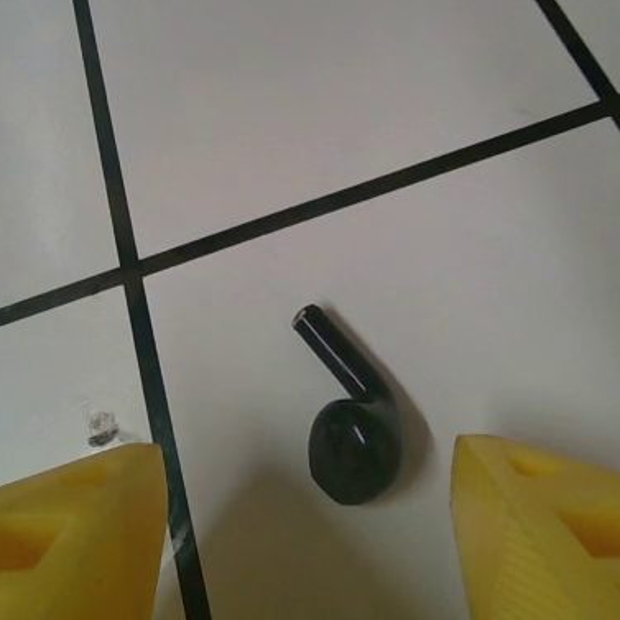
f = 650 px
State the lateral offset of the black earbud at <359, 431> with respect to the gripper tips. 9 millimetres right
With 20 millimetres more along my pointing direction, would I still be short of the black earbud at <359, 431>? Reply YES or NO. NO
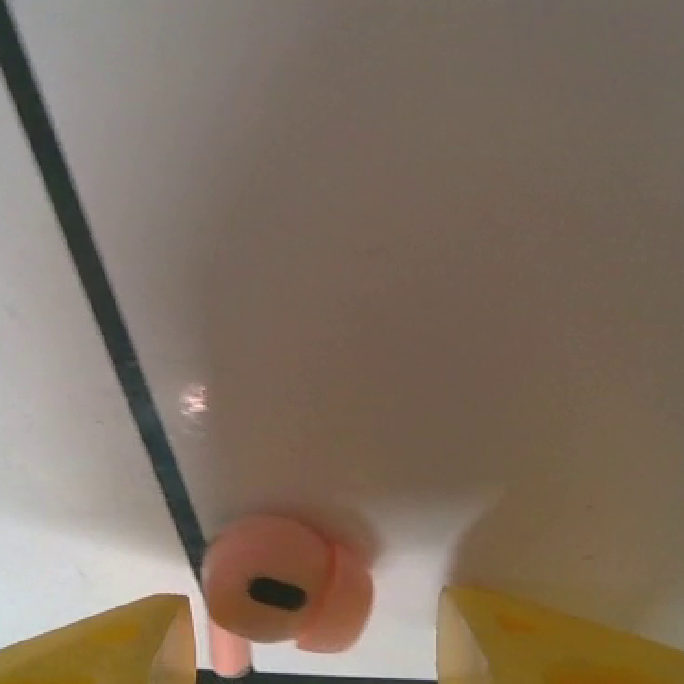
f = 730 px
State the lateral offset of the salmon-pink earbud with respect to the gripper tips. 4 millimetres left
